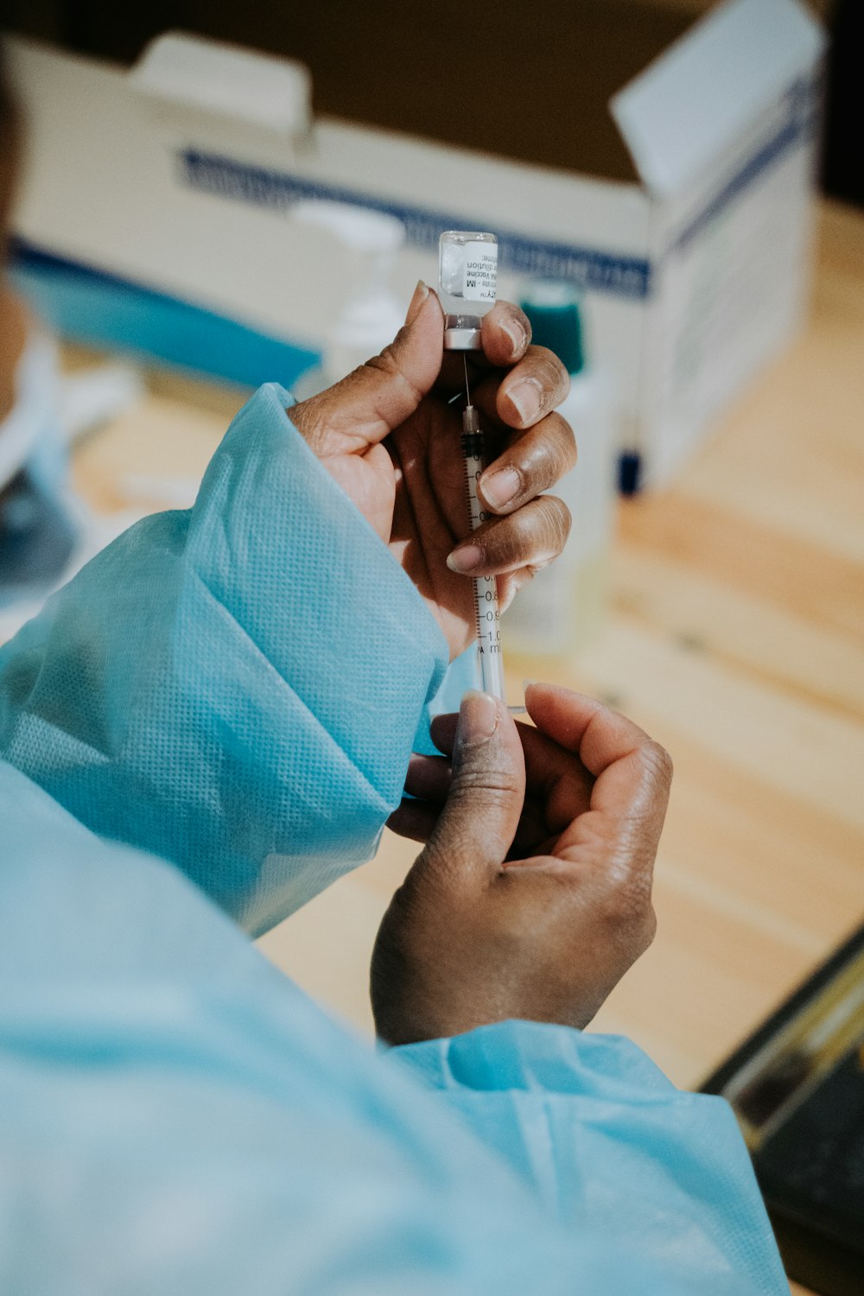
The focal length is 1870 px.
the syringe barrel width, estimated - 0.5 cm.
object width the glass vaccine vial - 1.6 cm.
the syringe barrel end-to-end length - 8.8 cm.
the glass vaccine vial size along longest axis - 3.3 cm.
